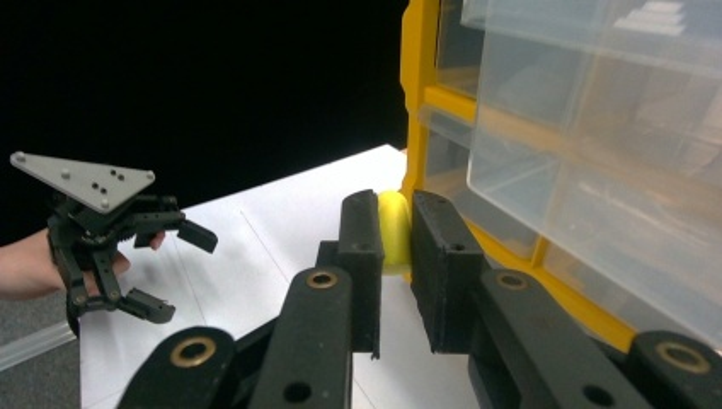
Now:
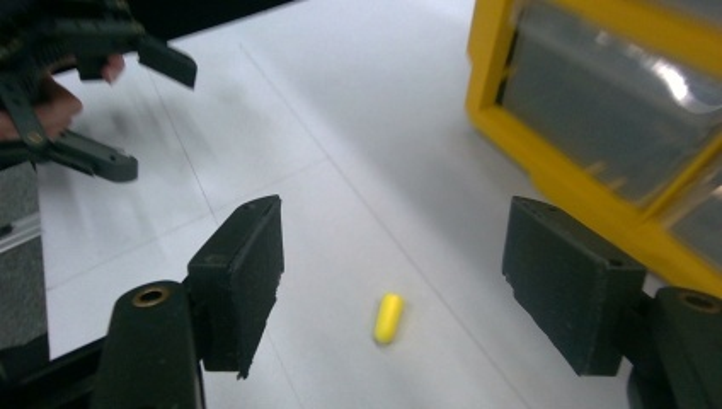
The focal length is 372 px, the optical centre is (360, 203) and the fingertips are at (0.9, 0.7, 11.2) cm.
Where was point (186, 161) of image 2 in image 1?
[198, 304]
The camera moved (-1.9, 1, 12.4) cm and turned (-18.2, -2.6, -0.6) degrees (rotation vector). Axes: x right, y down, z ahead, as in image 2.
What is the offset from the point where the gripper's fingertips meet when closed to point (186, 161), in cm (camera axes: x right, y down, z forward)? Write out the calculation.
Match in image 1: (198, 304)
Lens distortion: small
Without the rotation = (198, 304) rotated by (18.2, 2.6, 0.6) degrees = (222, 181)
Shift in x = 222 - 186 = 36 px
Pixels from centre = 222 - 360 = -138 px
Depth = (focal length * move right - pixels from centre * move ahead) / shift = (372 * (-1.9) - (-138) * 12.4) / 36 = (-706.8 - (-1711.2)) / 36 = 1004.4 / 36 = 27.9 cm
Right of the camera = (x - centre x) * depth / focal length = (186 - 360) * 27.9 / 372 = -13.0 cm
Down from the camera = (y - centre y) * depth / focal length = (161 - 203) * 27.9 / 372 = -3.1 cm
From the fingertips = (right, down, depth) - fingertips = (-13.0, -3.1, 27.9) - (0.9, 0.7, 11.2) = (-13.9, -3.8, 16.7) cm
Between the fingers? no
